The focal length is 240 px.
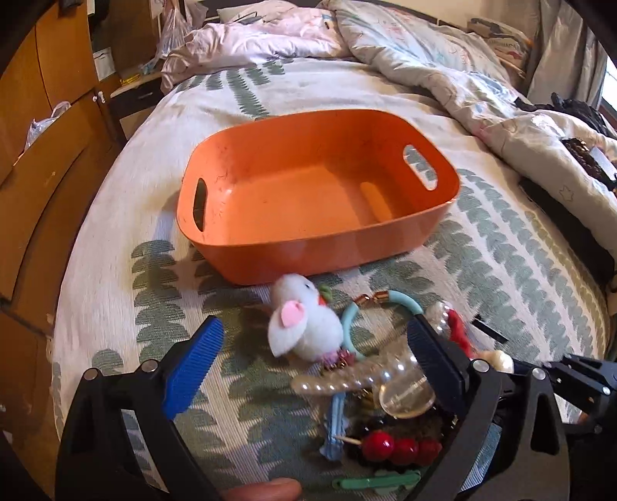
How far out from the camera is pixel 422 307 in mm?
162

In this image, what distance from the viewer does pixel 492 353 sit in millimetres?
111

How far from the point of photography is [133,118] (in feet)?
3.209

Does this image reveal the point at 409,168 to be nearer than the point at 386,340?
No

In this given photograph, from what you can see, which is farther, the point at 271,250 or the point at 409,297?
the point at 409,297

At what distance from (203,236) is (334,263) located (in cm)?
9.9

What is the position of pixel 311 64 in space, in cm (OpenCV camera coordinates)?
(0.5, -56.1, 55.4)

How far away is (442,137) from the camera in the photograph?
32.5 cm

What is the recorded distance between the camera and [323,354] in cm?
12.8

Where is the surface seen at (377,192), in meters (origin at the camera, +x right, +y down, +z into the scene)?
(0.069, -0.059, 0.229)

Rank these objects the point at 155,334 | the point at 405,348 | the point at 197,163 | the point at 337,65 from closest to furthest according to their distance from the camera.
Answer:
the point at 405,348
the point at 155,334
the point at 197,163
the point at 337,65

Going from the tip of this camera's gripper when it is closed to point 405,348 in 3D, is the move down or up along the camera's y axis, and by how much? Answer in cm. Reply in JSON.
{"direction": "down", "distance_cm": 2.0}

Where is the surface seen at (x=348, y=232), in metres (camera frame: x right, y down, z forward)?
(0.020, -0.010, 0.122)

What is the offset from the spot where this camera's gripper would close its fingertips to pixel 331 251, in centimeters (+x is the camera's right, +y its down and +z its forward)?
(1.3, -3.5, 1.0)

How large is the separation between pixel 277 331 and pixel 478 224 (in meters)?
0.214

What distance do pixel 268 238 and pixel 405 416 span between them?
6.64 inches

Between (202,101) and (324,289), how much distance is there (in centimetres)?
47.1

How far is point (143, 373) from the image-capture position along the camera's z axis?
0.197 ft

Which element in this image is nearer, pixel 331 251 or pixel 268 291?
pixel 331 251

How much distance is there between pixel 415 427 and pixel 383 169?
0.242 metres

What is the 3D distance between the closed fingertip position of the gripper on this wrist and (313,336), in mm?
14

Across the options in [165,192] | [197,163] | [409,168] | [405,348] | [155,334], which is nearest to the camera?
[405,348]

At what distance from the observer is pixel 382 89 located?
0.465 meters

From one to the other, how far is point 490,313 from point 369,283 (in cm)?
11.0

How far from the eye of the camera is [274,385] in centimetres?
13.6

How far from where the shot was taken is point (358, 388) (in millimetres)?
104

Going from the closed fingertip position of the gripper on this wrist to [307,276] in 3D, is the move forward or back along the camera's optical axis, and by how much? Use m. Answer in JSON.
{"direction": "forward", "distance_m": 0.054}
